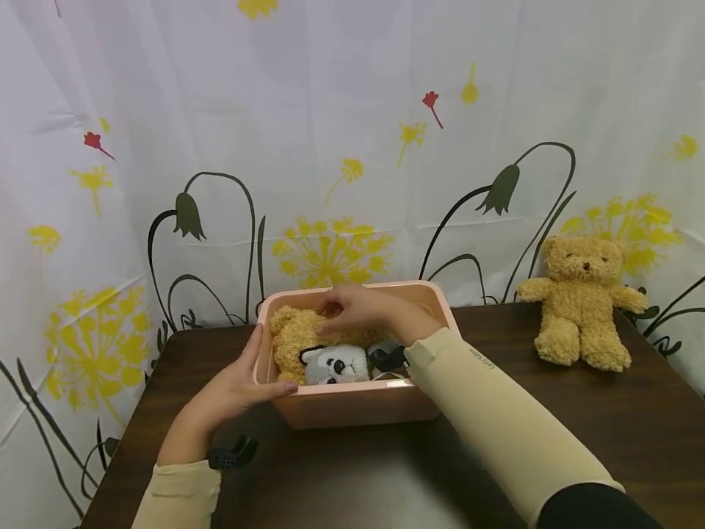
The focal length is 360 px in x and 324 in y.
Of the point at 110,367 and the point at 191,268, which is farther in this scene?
the point at 191,268

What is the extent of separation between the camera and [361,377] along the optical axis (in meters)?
0.516

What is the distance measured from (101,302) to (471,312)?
0.759 meters

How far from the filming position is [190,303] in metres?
0.834

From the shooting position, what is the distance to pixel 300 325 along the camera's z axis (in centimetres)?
60.6

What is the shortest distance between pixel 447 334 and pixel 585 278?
1.396 feet

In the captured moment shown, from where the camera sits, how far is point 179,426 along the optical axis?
0.435m

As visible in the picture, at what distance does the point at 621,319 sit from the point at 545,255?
23.0cm

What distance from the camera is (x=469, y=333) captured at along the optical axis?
2.720ft

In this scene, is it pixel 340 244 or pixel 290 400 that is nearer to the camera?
pixel 290 400

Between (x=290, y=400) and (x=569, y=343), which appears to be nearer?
(x=290, y=400)

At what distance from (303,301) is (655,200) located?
2.364ft

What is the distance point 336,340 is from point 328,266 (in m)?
0.225

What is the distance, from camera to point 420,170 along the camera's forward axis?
0.664 meters

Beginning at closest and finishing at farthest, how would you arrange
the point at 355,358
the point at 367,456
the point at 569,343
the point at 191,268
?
the point at 355,358, the point at 367,456, the point at 569,343, the point at 191,268

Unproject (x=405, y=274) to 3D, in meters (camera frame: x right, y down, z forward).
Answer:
(0.116, 0.024, 0.792)

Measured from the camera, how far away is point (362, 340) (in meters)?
0.590

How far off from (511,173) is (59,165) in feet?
2.449

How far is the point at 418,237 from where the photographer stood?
74.9 cm

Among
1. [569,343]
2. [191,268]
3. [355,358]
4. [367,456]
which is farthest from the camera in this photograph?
[191,268]

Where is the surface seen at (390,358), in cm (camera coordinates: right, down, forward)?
(5.3, 14.6, 50.5)

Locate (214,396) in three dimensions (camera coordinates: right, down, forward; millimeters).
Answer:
(-177, 188, 455)

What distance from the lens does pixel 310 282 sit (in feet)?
2.581
